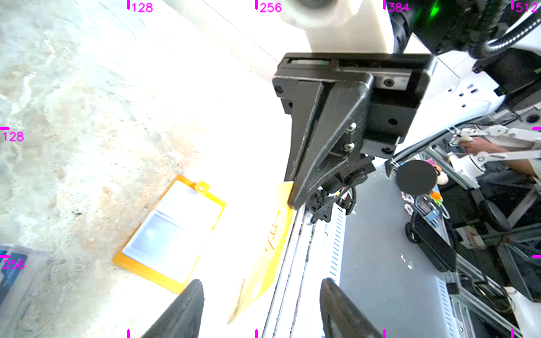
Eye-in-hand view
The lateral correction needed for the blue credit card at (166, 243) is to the left.
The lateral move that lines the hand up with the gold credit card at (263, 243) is 3 millimeters to the right.
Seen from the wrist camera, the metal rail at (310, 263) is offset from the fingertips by 107 millimeters to the right.
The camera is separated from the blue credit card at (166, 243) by 295 millimeters.
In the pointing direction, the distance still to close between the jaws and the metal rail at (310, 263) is 217 millimeters.
